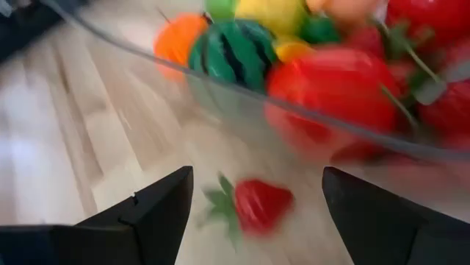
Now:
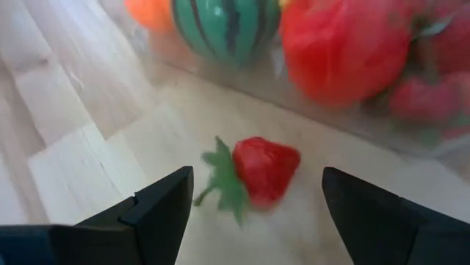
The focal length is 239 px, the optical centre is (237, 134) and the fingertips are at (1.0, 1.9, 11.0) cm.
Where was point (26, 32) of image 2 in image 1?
[93, 82]
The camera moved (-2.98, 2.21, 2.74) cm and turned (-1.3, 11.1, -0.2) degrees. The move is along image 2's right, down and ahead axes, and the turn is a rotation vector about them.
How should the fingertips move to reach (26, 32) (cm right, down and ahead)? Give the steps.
In image 1: (93, 82)
Lens distortion: small
With the camera's turn undone = (93, 82) rotated by (1.3, -11.1, 0.2) degrees = (20, 67)
Disparity in y = 67 - 32 = 35 px
Pixels from centre = 67 - 134 = -67 px
Depth = (focal length · move down - pixels from centre · move ahead) / disparity = (239 · 2.21 - (-67) · 2.74) / 35 = (528.19 - (-183.58)) / 35 = 711.77 / 35 = 20.3 cm
Right of the camera ≈ -18.1 cm
Down from the camera ≈ -8.8 cm
From the fingertips = (right, down, depth) - fingertips = (-18.1, -8.8, 20.3) - (1.0, 1.9, 11.0) = (-19.1, -10.7, 9.3) cm
Would the fingertips close on that exact spot? no
